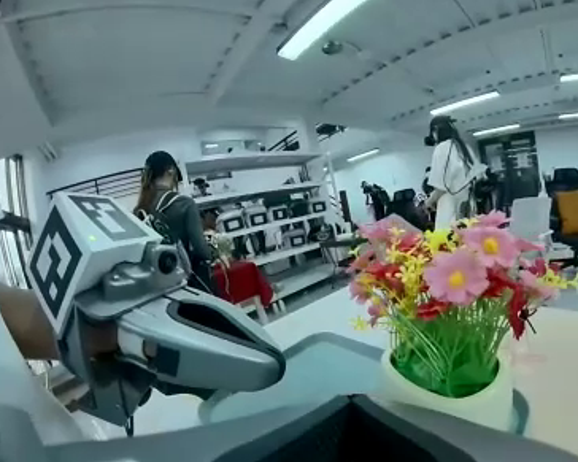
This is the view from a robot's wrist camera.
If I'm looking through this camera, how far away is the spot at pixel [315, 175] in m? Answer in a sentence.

Its depth is about 3.87 m.

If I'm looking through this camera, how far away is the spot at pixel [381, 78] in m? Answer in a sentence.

Its depth is about 3.31 m.

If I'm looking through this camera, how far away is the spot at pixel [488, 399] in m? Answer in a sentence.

Its depth is about 0.10 m.

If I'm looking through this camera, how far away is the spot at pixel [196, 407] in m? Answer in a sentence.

Its depth is about 0.30 m.

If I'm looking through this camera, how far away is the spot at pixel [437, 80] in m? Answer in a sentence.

Its depth is about 3.29 m.

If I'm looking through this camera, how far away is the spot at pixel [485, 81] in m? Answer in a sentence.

Its depth is about 3.10 m.

